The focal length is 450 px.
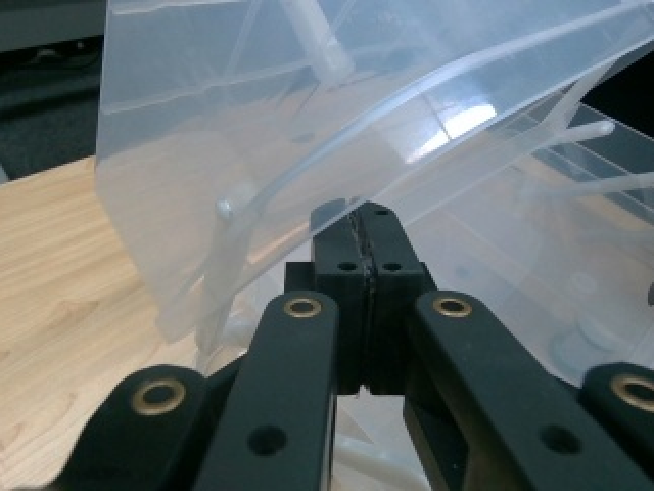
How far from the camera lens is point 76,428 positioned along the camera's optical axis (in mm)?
279

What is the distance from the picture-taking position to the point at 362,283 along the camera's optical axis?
88 millimetres

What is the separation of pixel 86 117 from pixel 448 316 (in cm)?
184.8

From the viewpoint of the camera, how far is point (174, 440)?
0.170 ft

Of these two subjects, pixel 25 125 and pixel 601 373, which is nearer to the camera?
pixel 601 373

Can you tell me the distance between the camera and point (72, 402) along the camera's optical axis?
0.951 ft

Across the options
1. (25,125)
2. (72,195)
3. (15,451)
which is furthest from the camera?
(25,125)

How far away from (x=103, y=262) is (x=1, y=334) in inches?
3.52

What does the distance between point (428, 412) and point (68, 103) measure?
195.4 centimetres

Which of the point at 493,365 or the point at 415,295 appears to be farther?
the point at 415,295

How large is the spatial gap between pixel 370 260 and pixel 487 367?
39mm

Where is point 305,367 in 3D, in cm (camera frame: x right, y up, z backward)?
(-0.3, -1.7, -6.4)

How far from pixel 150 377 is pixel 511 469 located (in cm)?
4.8

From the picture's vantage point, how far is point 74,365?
1.008 feet

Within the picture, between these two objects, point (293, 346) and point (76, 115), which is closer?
point (293, 346)

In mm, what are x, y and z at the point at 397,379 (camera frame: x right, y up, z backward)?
(14, -28, -92)

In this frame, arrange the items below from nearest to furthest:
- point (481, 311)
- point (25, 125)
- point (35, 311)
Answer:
point (481, 311) → point (35, 311) → point (25, 125)

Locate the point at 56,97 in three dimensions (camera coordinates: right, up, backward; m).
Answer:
(-1.042, 0.570, -1.669)

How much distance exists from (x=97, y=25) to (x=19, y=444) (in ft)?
5.57

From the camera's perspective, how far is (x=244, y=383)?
60 millimetres

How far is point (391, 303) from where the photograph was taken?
0.289ft

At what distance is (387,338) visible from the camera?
0.09 metres

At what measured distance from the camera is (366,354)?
0.300 ft
